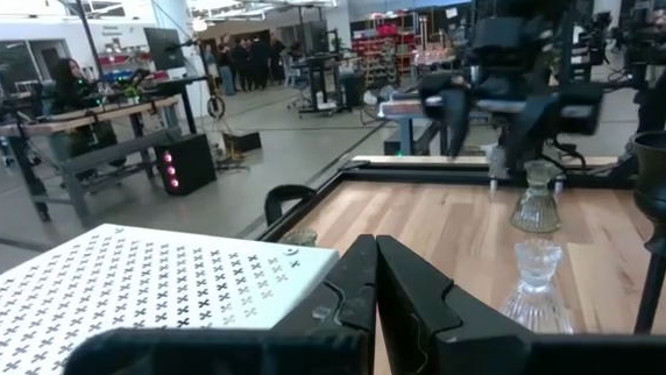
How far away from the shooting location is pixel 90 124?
334.9 centimetres

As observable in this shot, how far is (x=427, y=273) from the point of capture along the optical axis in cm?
7.9

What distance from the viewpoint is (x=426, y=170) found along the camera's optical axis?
806 mm

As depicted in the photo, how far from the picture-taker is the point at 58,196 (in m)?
3.475

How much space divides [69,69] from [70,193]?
4.096ft

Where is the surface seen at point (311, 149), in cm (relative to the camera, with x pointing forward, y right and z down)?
(466.6, -26.2, -46.4)

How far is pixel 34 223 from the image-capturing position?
10.809 ft

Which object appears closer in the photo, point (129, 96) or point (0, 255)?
point (0, 255)

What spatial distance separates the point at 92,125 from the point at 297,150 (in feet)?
7.037

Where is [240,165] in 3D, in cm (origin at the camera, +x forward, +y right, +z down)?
(435.5, -105.8, -24.5)

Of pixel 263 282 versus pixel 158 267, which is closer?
pixel 263 282

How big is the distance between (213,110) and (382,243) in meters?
5.598

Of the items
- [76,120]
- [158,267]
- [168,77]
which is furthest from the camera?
[168,77]

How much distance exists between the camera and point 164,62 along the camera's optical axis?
4.526 m

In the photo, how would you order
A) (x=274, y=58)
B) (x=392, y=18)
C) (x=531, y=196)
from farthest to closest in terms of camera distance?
(x=274, y=58) → (x=392, y=18) → (x=531, y=196)

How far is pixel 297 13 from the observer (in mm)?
5476

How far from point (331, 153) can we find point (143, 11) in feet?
9.973

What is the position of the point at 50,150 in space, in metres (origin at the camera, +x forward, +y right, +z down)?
(3.517, -2.611, -0.339)

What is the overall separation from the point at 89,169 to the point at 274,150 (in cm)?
200.7

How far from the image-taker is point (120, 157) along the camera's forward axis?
3.669 metres

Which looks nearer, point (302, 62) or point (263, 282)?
point (263, 282)

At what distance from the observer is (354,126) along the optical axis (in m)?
5.306

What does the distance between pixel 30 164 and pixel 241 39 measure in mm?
3237
